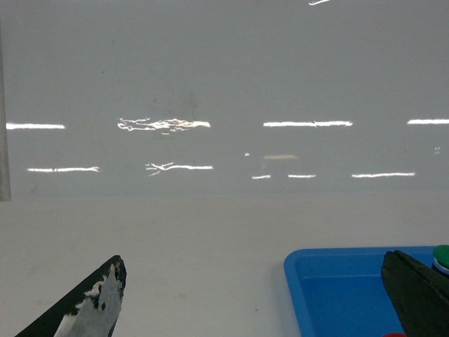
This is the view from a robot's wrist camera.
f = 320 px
To be aimed dead at the shallow blue tray near [337, 314], I should move in my camera view down.
The lateral shift required before the jaws line up with the shallow blue tray near [337, 314] is 112 mm right.
Projected onto the approach axis, the distance from the fingertips to the shallow blue tray near [337, 314] comes to 158 mm.
